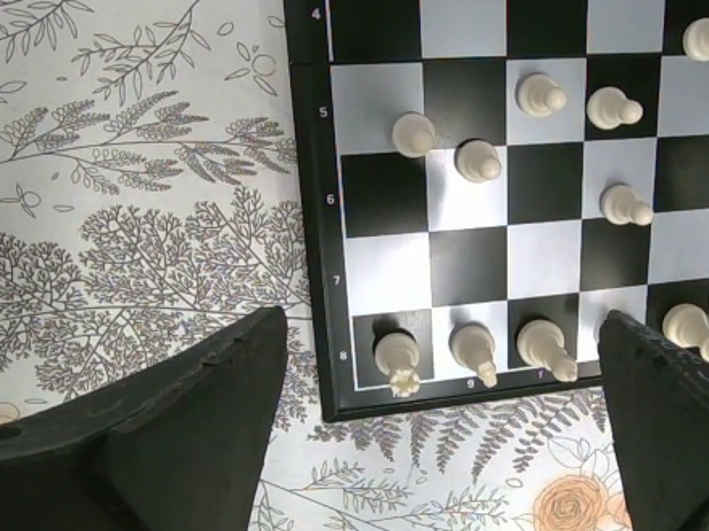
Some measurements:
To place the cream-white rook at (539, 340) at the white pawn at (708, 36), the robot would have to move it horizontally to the right in the image.
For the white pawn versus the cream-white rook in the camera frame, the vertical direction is up.
